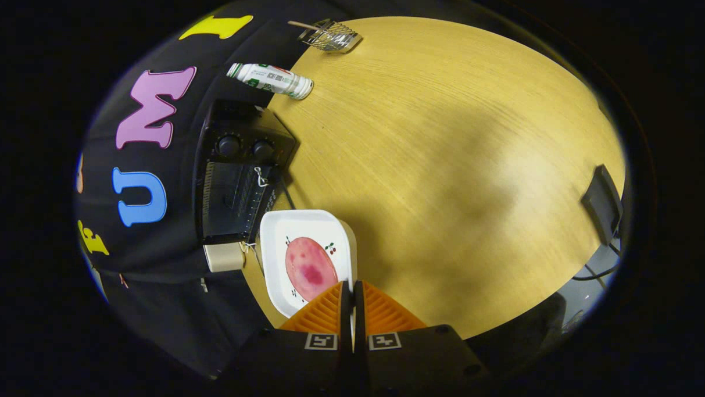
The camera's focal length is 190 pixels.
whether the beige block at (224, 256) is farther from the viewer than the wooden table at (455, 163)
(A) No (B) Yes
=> B
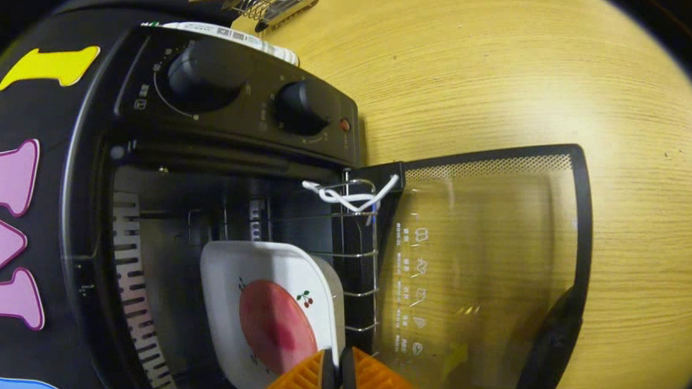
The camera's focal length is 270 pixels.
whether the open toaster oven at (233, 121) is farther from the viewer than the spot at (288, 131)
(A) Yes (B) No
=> B
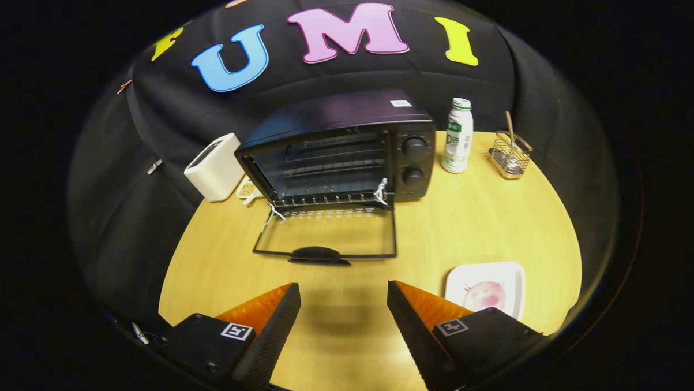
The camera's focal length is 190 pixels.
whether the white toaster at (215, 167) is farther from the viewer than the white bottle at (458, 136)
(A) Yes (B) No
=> A
